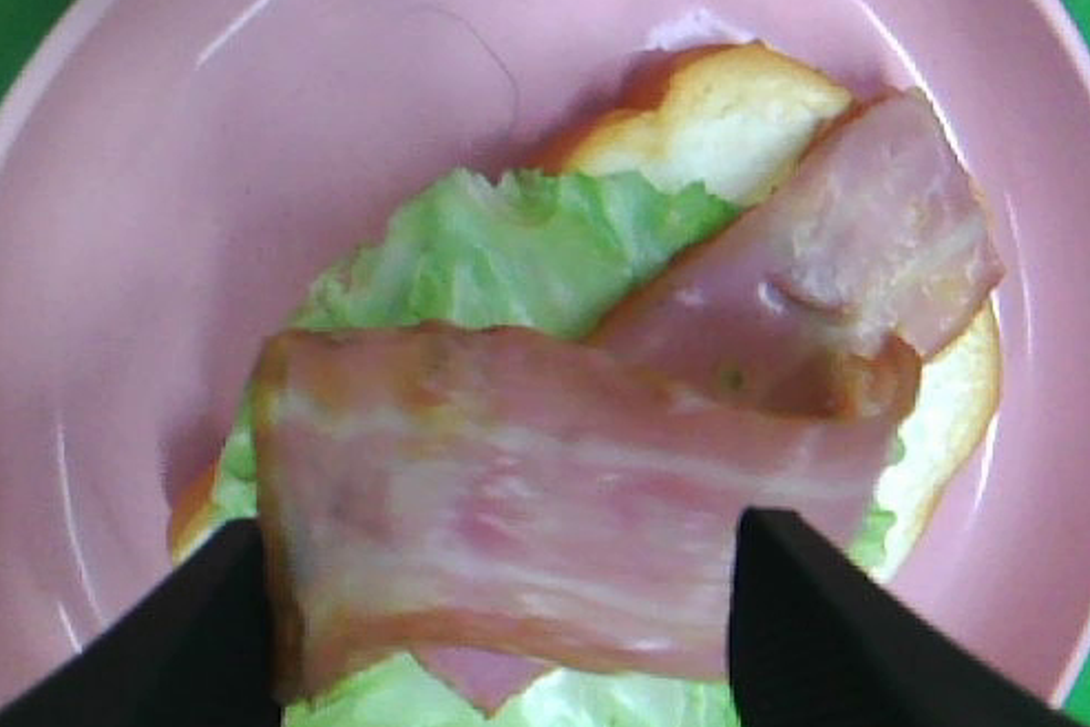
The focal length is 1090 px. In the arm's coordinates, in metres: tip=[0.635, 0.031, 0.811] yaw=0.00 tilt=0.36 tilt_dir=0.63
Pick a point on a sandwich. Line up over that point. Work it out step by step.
Sandwich: at (511, 425)
Going straight down, the gripper lands at: (503, 591)
Error right in the picture ≈ 0.002 m
Error up in the picture ≈ 0.018 m
Picture right, in the arm's axes = (cos(yaw), sin(yaw)) = (cos(0.00), sin(0.00)) = (1.000, 0.000)
Picture up, in the arm's axes = (-sin(yaw), cos(yaw)) = (0.000, 1.000)
Move = error right * picture right + error up * picture up = 0.002 * (1.000, 0.000) + 0.018 * (0.000, 1.000) = (0.002, 0.018) m
Target = tip + move = (0.635, 0.031) + (0.002, 0.018) = (0.637, 0.049) m
Distance to move = sqrt(0.002^2 + 0.018^2) = 0.018 m
Lined up already (within 0.02 m)? 0.018 < 0.02, so yes
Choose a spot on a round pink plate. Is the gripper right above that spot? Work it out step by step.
Round pink plate: at (379, 9)
Going straight down, the gripper lands at: (503, 591)
Error right in the picture ≈ 0.001 m
Error up in the picture ≈ 0.069 m
Picture right, in the arm's axes = (cos(yaw), sin(yaw)) = (cos(0.00), sin(0.00)) = (1.000, 0.000)
Picture up, in the arm's axes = (-sin(yaw), cos(yaw)) = (0.000, 1.000)
Move = error right * picture right + error up * picture up = 0.001 * (1.000, 0.000) + 0.069 * (0.000, 1.000) = (0.001, 0.069) m
Target = tip + move = (0.635, 0.031) + (0.001, 0.069) = (0.636, 0.100) m
Distance to move = sqrt(0.001^2 + 0.069^2) = 0.069 m
Lined up (within 0.02 m)? 0.069 >= 0.02, so no
